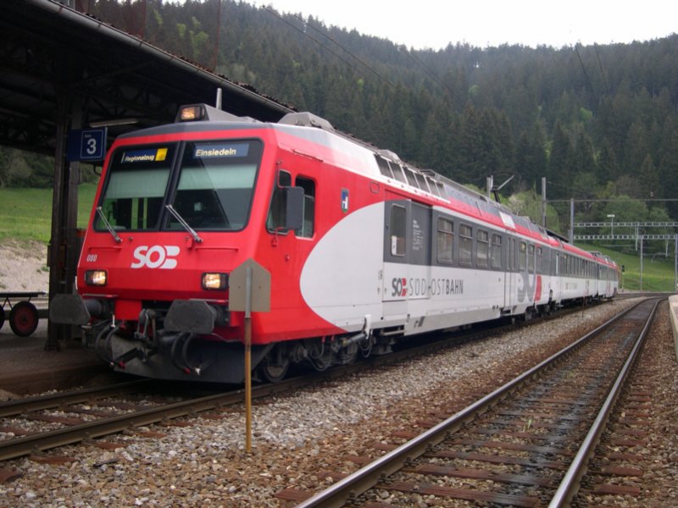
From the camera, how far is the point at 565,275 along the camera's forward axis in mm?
27641

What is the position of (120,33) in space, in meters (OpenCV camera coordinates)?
(-2.98, -3.02, 9.15)

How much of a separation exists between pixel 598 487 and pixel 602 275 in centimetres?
3953

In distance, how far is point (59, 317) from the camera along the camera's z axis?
7898 millimetres

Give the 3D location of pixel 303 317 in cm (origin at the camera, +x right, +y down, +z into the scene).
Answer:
(-43, 77, 816)

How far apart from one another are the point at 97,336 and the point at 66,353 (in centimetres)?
268

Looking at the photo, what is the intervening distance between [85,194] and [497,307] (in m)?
54.5

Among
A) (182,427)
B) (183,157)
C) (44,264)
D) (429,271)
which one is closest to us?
(182,427)

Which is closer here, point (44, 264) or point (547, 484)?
point (547, 484)

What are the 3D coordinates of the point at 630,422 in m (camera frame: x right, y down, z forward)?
(3.41, 1.97, 7.83)

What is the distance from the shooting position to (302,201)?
24.6 feet

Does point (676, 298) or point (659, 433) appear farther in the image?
point (676, 298)

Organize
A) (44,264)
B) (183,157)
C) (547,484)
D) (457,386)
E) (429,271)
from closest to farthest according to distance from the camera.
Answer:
(547,484) → (183,157) → (457,386) → (429,271) → (44,264)

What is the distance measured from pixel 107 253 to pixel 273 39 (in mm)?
72532

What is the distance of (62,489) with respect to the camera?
489cm

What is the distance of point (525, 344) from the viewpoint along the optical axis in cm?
1602

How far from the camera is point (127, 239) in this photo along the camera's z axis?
8.03 m

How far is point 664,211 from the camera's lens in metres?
77.6

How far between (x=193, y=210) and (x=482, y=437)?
4073 mm

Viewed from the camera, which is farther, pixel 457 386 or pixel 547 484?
pixel 457 386

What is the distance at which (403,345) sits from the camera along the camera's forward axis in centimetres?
1484

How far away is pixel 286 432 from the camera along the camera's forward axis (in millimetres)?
6785

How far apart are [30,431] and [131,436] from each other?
103 cm
